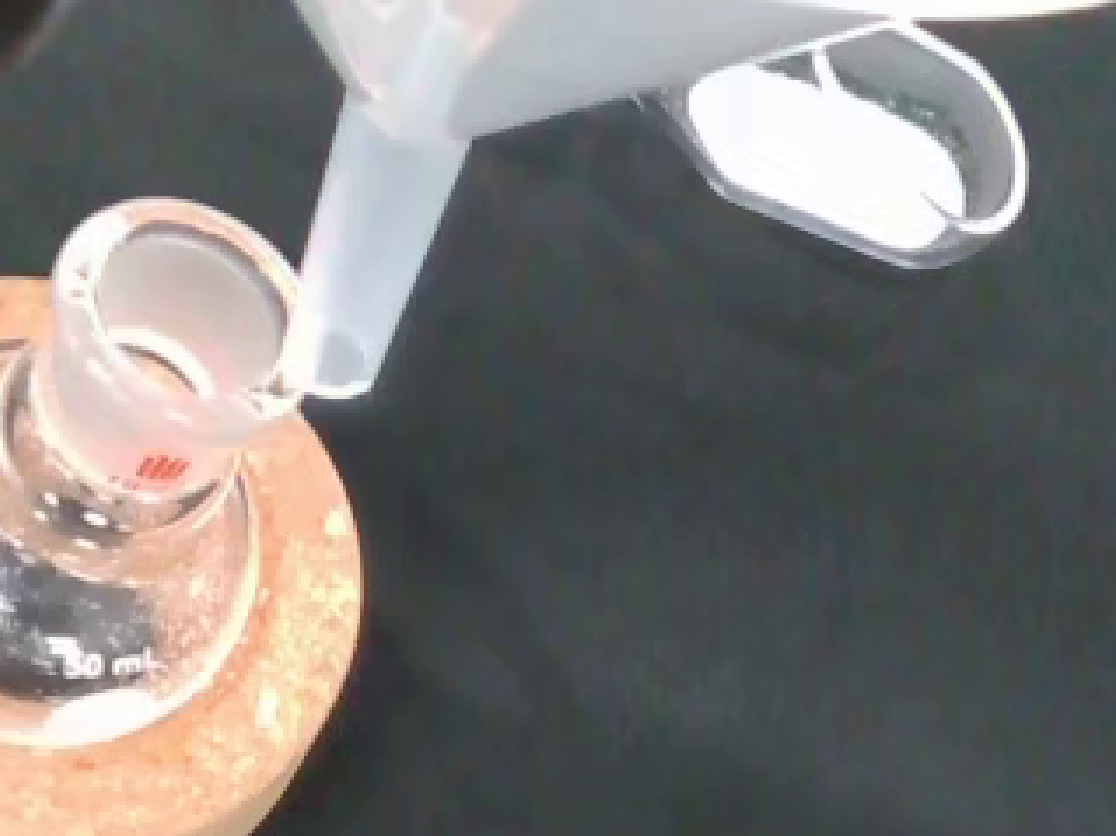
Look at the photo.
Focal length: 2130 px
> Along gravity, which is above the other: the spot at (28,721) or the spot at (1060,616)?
spot at (28,721)
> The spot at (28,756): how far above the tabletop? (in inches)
1.2
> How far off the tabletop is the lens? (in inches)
11.0
